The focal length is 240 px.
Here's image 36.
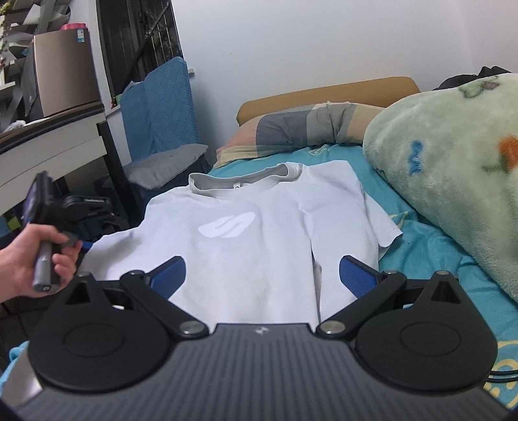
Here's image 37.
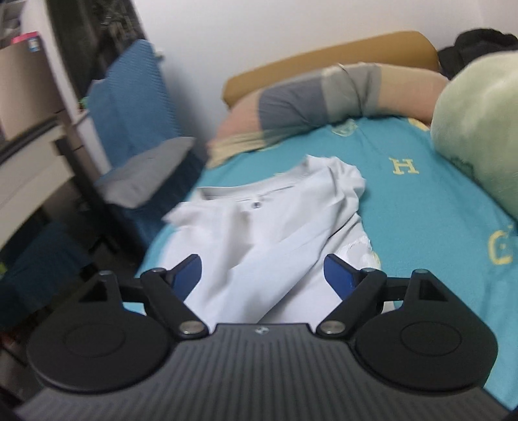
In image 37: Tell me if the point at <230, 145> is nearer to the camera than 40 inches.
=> yep
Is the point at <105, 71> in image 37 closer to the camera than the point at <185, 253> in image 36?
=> nope
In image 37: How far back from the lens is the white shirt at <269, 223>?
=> 11.6 inches
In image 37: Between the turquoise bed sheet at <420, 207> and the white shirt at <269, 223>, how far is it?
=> 7.5 inches
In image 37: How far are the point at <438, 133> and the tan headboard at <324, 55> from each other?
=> 26.0 inches
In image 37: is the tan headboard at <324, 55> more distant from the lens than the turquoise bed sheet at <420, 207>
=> yep
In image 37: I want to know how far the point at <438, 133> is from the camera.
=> 9.9 inches
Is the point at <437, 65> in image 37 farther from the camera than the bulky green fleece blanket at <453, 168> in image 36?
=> yep
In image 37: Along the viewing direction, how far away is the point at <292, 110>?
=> 21.2 inches
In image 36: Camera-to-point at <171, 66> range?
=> 40.7 inches
